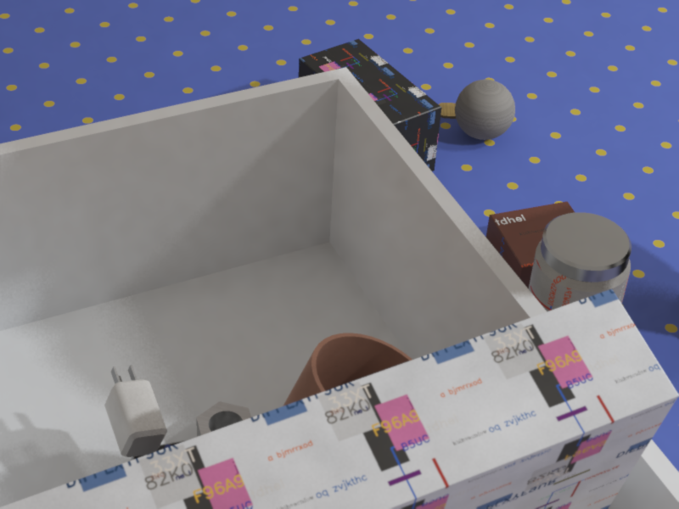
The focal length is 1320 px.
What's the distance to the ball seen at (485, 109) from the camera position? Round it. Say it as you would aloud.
One hundred twenty-two centimetres
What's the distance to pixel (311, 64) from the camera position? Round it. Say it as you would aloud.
One hundred twenty-one centimetres
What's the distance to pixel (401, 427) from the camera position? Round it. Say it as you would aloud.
Fifty-seven centimetres
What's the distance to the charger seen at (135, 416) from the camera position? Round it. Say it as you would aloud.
Eighty-nine centimetres
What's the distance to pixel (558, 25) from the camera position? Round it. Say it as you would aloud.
One hundred forty-two centimetres
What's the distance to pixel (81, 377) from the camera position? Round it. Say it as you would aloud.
One hundred centimetres
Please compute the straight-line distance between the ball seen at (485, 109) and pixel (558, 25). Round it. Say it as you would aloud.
Twenty-five centimetres
